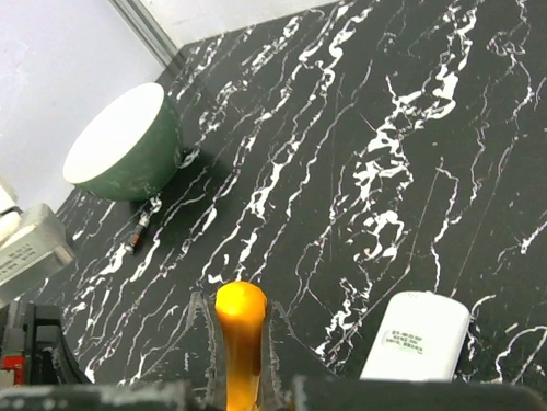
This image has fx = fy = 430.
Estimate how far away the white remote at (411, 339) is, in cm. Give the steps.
Physical size ≈ 4.3 cm
Edge pixels: (379, 330), (458, 354)
Size in pixels = √((458 − 379)² + (354 − 330)²) = 83 px
Depth = focal length × physical size ÷ size in pixels = 430 × 4.3 ÷ 83 = 22.3 cm
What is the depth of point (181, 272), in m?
0.40
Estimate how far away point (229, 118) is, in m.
0.52
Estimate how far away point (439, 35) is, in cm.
39.1
